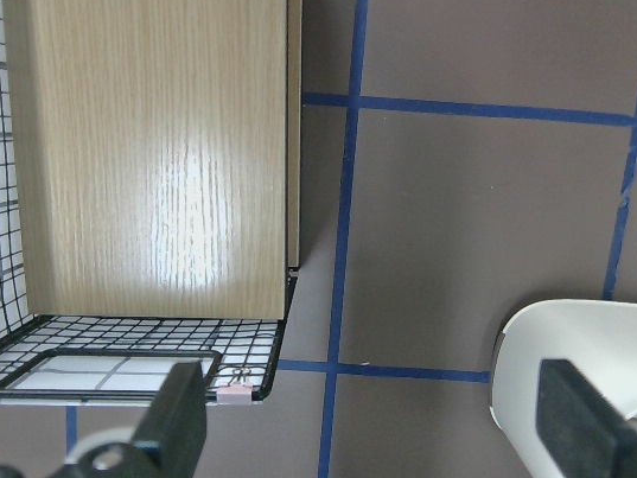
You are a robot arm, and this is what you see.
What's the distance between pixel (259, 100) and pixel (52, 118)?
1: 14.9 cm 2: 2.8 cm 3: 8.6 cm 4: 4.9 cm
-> 1
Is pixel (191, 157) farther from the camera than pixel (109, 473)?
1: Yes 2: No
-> 1
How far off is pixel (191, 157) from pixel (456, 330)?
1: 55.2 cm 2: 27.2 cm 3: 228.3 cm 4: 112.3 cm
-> 2
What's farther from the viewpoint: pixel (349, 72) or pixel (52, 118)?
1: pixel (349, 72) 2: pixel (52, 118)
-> 1
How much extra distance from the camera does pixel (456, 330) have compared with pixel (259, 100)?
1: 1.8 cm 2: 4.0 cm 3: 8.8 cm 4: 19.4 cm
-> 3
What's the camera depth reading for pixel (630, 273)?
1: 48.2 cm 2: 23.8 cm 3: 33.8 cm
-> 1
